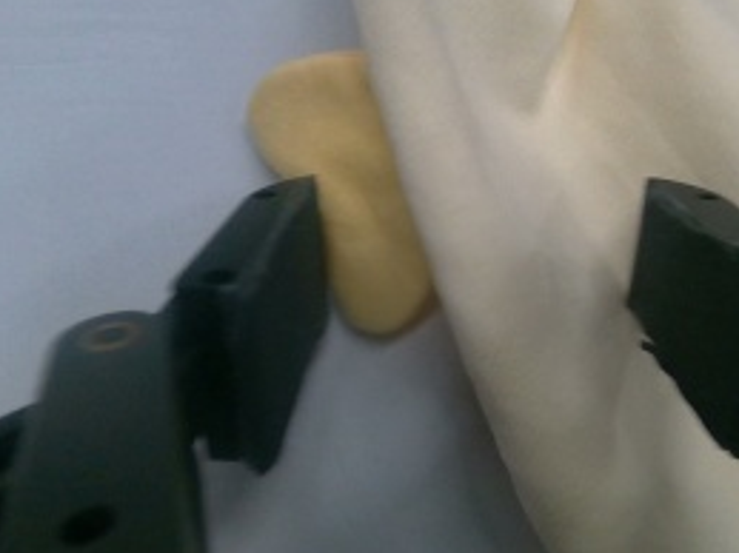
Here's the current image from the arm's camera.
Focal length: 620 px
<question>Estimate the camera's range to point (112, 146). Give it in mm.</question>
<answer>112 mm.</answer>
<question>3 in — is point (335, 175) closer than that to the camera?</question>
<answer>No.</answer>
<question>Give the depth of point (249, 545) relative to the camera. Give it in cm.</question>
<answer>9.8 cm.</answer>
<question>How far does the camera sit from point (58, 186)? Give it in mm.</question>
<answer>110 mm.</answer>
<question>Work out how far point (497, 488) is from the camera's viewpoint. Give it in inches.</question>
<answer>4.0 in.</answer>
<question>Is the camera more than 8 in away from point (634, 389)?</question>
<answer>No.</answer>
